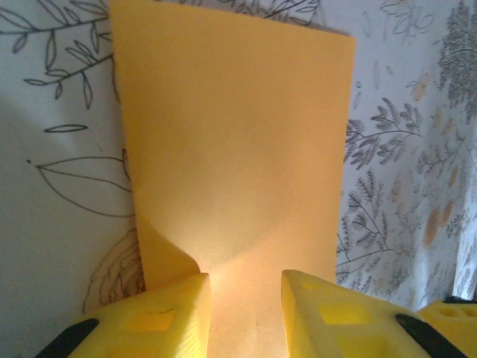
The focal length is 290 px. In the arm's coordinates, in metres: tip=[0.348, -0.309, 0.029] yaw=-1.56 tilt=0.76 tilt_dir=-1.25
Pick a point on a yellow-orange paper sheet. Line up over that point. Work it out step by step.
Yellow-orange paper sheet: pixel (235, 100)
Going straight down, the gripper lands at: (229, 274)
Gap right in the picture ~ 0.003 m
Gap up in the picture ~ 0.058 m
Picture right, in the arm's axes = (cos(yaw), sin(yaw)) = (cos(-1.56), sin(-1.56)) = (0.011, -1.000)
Picture up, in the arm's axes = (-sin(yaw), cos(yaw)) = (1.000, 0.011)
Move = gap right * picture right + gap up * picture up = 0.003 * (0.011, -1.000) + 0.058 * (1.000, 0.011) = (0.058, -0.002) m
New position = tip + move = (0.348, -0.309) + (0.058, -0.002) = (0.406, -0.311) m
Distance to move = sqrt(0.058**2 + (-0.002)**2) = 0.058 m
Lined up before moving (within 0.02 m)? 0.058 >= 0.02, so no
